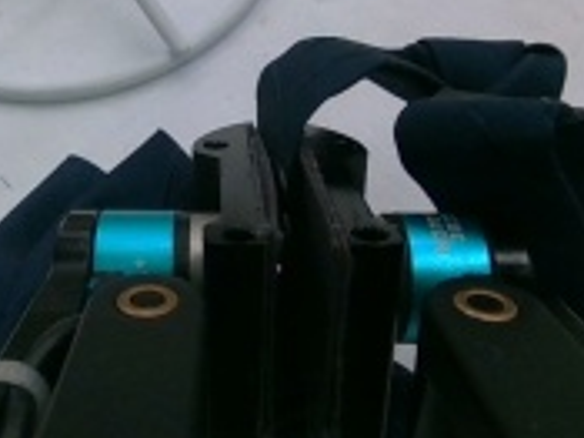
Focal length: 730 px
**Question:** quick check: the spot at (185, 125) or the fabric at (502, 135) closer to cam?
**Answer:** The fabric at (502, 135)

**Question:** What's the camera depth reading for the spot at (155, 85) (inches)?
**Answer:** ~8.5 in

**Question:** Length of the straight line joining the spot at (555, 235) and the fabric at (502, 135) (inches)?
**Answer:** ~0.6 in

